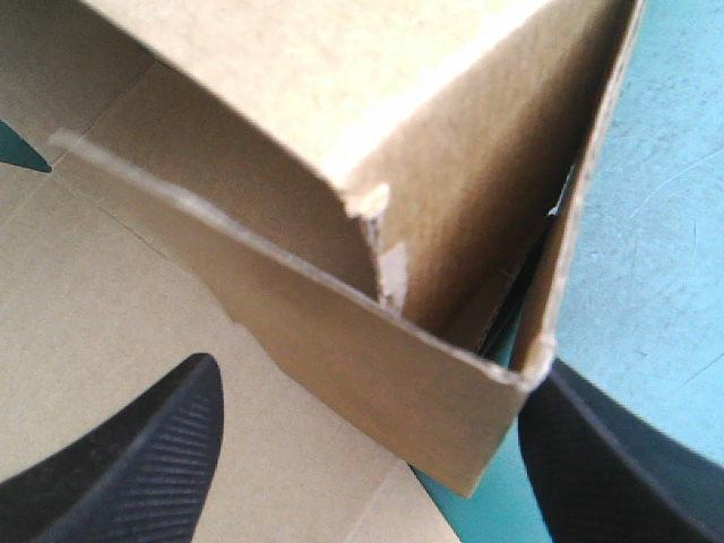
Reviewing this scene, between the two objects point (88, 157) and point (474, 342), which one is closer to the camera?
point (474, 342)

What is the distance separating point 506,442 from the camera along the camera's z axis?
24.9 centimetres

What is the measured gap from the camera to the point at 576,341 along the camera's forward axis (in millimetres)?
258

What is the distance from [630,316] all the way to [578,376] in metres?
0.173

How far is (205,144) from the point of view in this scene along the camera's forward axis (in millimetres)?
333

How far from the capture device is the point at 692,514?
6.4 cm

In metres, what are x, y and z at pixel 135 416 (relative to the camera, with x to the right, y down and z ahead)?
(-0.037, 0.028, 0.091)

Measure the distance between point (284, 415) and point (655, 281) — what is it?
0.185 metres

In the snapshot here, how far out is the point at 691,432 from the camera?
237 mm

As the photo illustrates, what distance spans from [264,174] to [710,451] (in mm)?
251

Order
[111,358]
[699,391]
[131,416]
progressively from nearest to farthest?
1. [131,416]
2. [699,391]
3. [111,358]

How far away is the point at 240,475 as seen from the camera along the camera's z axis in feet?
0.852

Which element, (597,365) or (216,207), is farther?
(216,207)

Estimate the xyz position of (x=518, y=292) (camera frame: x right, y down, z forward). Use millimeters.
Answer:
(76, 23, 268)

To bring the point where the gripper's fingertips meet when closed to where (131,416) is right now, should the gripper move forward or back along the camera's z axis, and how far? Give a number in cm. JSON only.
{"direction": "back", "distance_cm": 3.1}

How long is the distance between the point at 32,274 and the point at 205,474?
0.857ft

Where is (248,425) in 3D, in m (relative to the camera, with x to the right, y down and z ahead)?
(-0.053, 0.086, 0.267)

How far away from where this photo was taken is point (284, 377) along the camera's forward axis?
0.895 ft

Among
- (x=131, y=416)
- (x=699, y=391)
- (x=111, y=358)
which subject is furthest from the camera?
(x=111, y=358)

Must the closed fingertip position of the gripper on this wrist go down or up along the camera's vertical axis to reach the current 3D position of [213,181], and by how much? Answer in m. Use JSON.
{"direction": "up", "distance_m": 0.069}

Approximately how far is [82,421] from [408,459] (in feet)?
0.550

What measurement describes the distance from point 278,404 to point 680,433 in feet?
0.580

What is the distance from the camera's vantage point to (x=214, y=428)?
0.379 ft

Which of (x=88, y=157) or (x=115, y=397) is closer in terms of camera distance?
(x=115, y=397)

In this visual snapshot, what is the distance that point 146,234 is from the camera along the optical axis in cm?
31.6

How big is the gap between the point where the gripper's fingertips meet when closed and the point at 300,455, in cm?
15.4

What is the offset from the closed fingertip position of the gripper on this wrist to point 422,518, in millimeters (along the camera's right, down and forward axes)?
(25, 85, 119)
